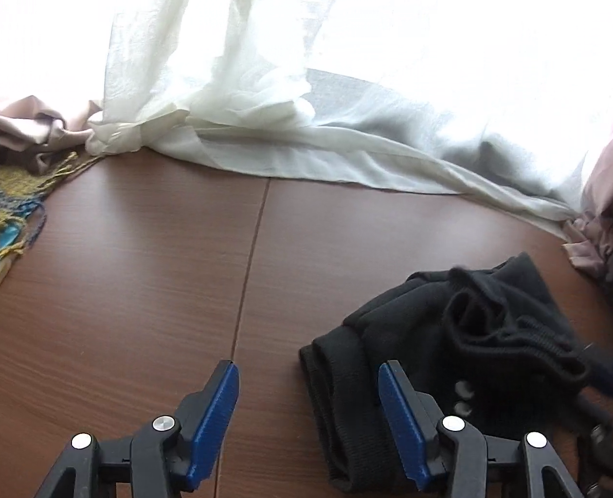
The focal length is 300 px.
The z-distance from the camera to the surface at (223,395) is 0.088 m.
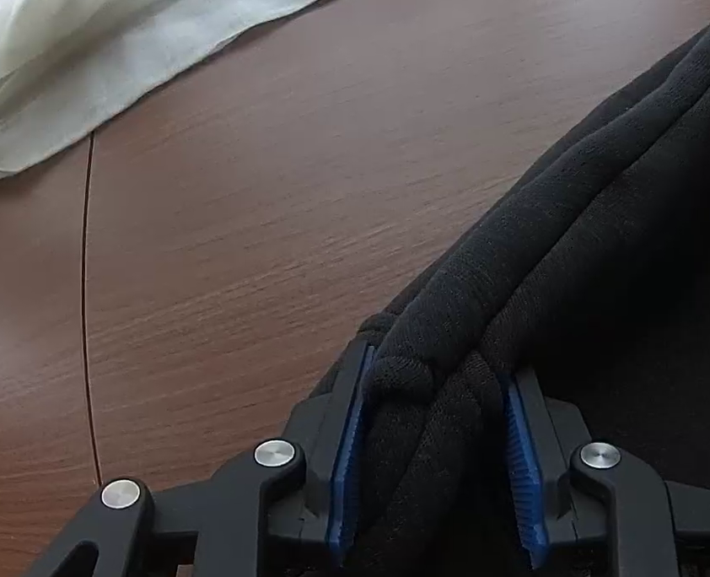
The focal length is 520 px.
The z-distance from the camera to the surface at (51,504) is 0.189 m.
